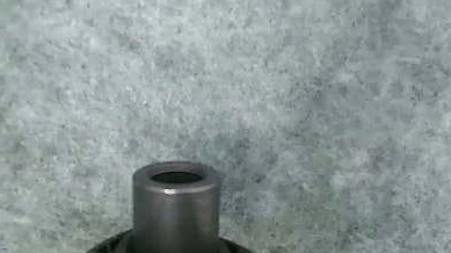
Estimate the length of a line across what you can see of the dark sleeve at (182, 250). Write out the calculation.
Real size ≈ 1.9 cm
Edges: (133, 250), (218, 250)
Size in the image = 218 - 133 = 85 px
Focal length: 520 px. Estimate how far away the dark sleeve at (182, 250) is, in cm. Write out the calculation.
Distance = focal length × real size / size in the image = 520 × 1.9 / 85 = 11.6 cm
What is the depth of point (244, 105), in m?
0.14
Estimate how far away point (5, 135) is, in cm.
13.0
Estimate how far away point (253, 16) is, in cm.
14.3
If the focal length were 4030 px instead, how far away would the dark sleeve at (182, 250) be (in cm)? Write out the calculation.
Distance = focal length × real size / size in the image = 4030 × 1.9 / 85 = 90.1 cm
